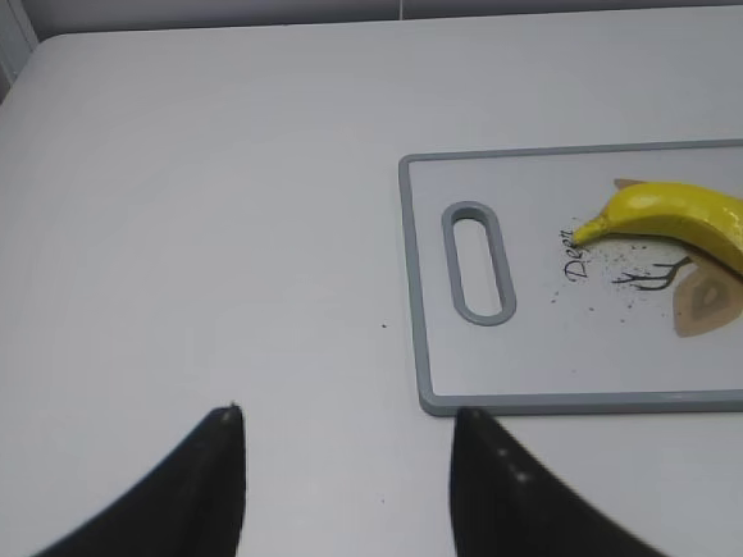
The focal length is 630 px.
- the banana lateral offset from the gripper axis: 23 centimeters to the right.
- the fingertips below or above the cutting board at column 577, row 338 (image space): Below.
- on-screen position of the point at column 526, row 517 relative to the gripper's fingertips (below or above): Below.
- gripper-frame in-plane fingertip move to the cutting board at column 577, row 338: 14 centimeters to the right, 9 centimeters down.
